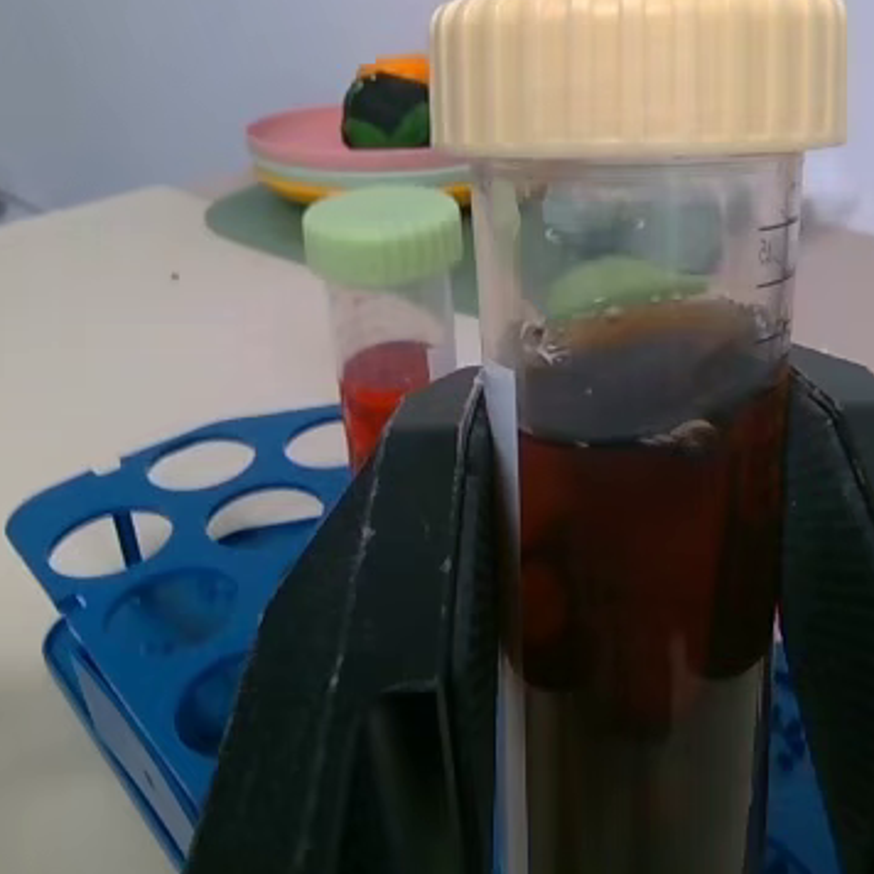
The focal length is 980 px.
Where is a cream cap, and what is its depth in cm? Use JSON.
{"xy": [617, 67], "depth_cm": 6.9}
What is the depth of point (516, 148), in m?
0.073
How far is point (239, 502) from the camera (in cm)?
24.6
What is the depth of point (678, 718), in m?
0.081
